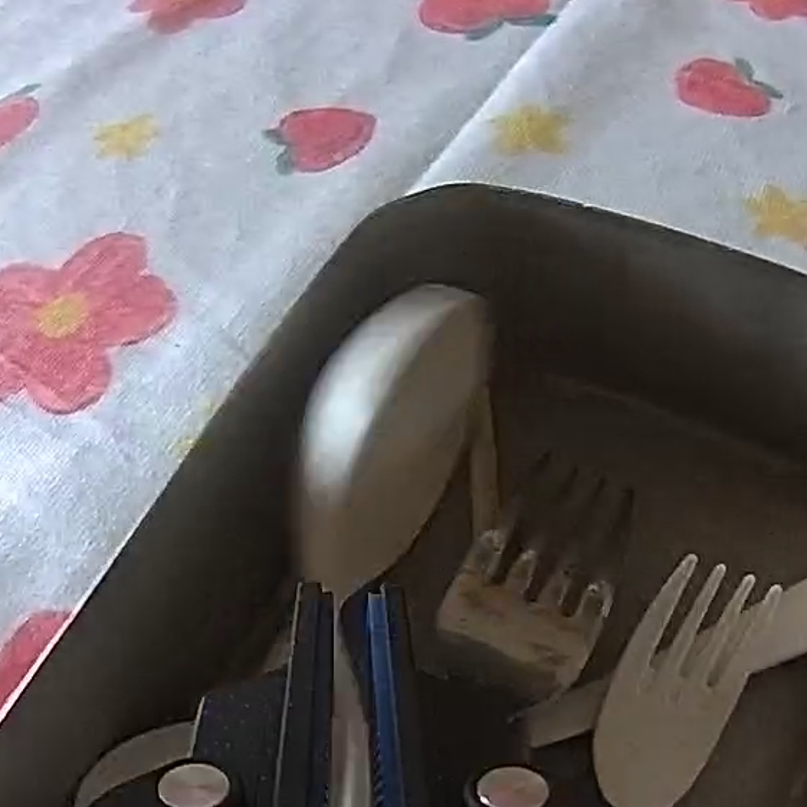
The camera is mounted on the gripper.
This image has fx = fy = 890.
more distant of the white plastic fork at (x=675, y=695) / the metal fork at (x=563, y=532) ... the metal fork
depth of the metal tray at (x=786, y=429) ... 17 centimetres
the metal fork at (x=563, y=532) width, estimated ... 3 centimetres
